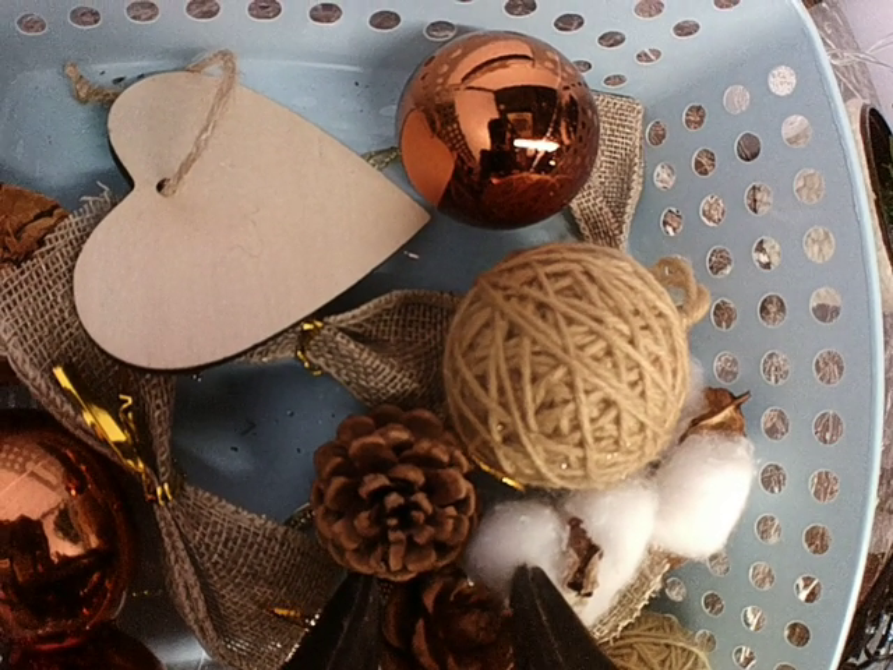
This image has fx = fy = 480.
Q: Using the usual image convention with the origin at the top-left corner, which has a greater row index: the bigger pinecone at [395, 501] or the little pinecone at [444, 621]?
A: The little pinecone.
Q: Ranking the objects by how close they appear to the image's bottom edge, closest first, does the little pinecone at [444, 621] rank above the bigger pinecone at [395, 501]?
A: Yes.
